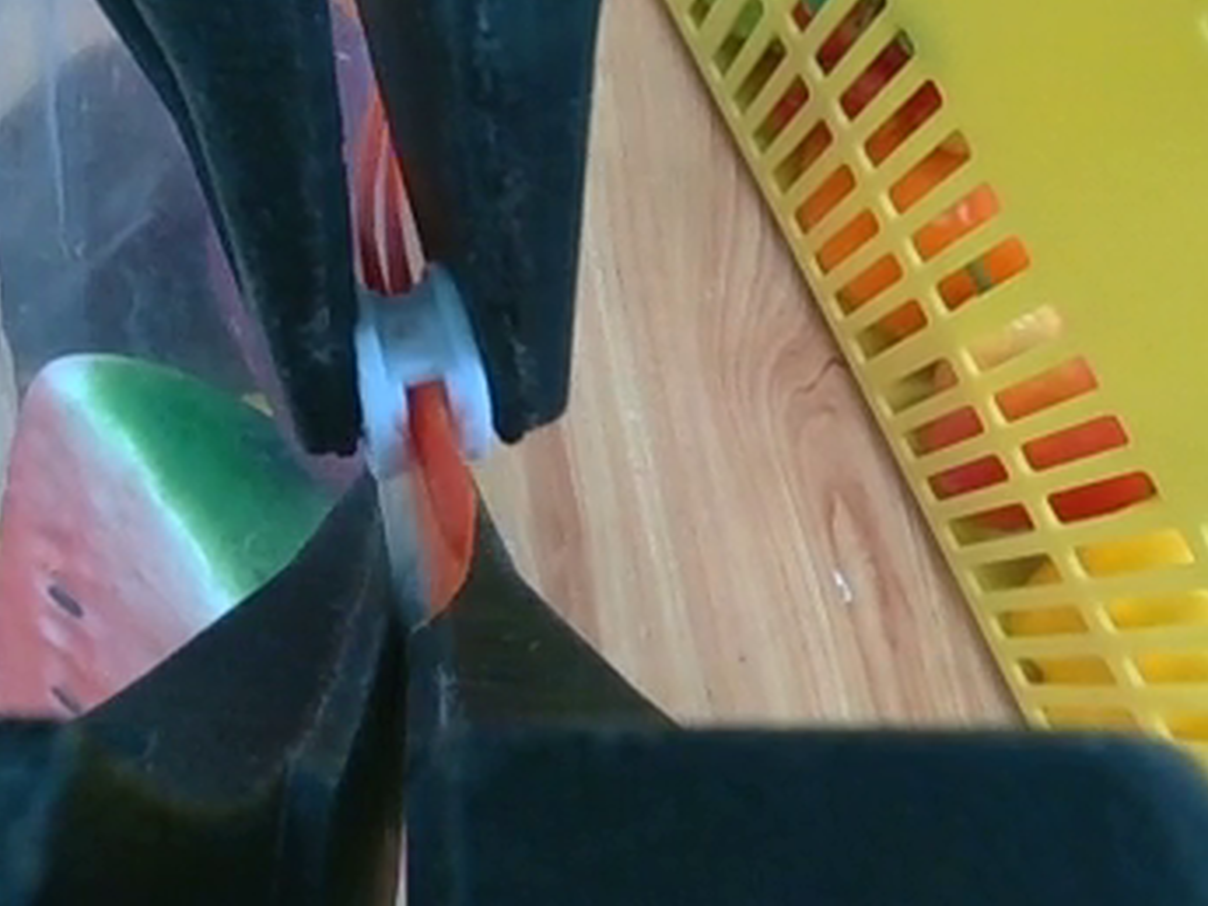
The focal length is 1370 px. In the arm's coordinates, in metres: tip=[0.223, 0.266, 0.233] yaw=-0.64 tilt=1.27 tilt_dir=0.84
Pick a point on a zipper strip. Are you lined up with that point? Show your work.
Zipper strip: at (435, 484)
Where the gripper would land if it went straight down: (190, 710)
Gap right in the picture ≈ -0.008 m, ignoring height (the point only appears right of the landing spot because of the viewpoint)
Gap up in the picture ≈ -0.008 m, ignoring height (the point only appears above the landing spot because of the viewpoint)
Picture right, in the arm's axes = (cos(yaw), sin(yaw)) = (cos(-0.64), sin(-0.64)) = (0.802, -0.597)
Picture up, in the arm's axes = (-sin(yaw), cos(yaw)) = (0.597, 0.802)
Move = gap right · picture right + gap up · picture up = -0.008 · (0.802, -0.597) + (-0.008) · (0.597, 0.802) = (-0.011, -0.002) m
Goal = tip + move = (0.223, 0.266) + (-0.011, -0.002) = (0.212, 0.264) m
Distance to move = √((-0.011)² + (-0.002)²) = 0.011 m
Lined up (within 0.02 m)? 0.011 < 0.02, so yes
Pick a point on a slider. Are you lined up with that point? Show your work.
Slider: at (407, 362)
Where the gripper would land if it went straight down: (190, 710)
Gap right in the picture ≈ -0.014 m, ignoring height (the point only appears right of the landing spot because of the viewpoint)
Gap up in the picture ≈ -0.003 m
Picture right, in the arm's axes = (cos(yaw), sin(yaw)) = (cos(-0.64), sin(-0.64)) = (0.802, -0.597)
Picture up, in the arm's axes = (-sin(yaw), cos(yaw)) = (0.597, 0.802)
Move = gap right · picture right + gap up · picture up = -0.014 · (0.802, -0.597) + (-0.003) · (0.597, 0.802) = (-0.013, 0.006) m
Goal = tip + move = (0.223, 0.266) + (-0.013, 0.006) = (0.210, 0.272) m
Distance to move = √((-0.013)² + 0.006²) = 0.014 m
Lined up (within 0.02 m)? 0.014 < 0.02, so yes
